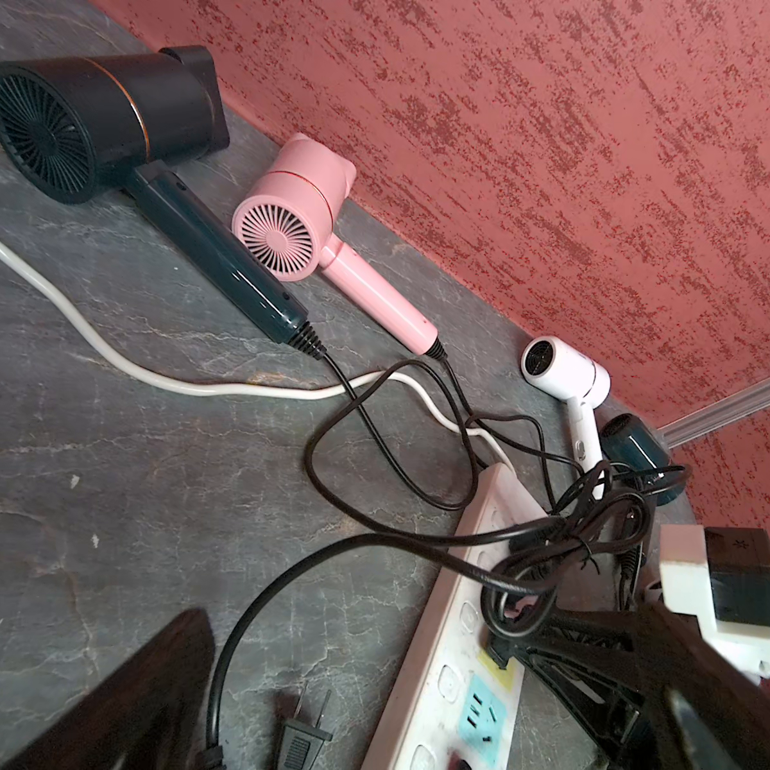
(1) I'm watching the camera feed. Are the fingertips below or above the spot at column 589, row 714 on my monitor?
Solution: above
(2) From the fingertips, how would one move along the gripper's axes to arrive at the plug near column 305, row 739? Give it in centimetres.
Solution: 5.7 centimeters left, 15.0 centimeters down, 5.1 centimeters forward
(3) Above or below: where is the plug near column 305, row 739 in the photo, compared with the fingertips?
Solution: below
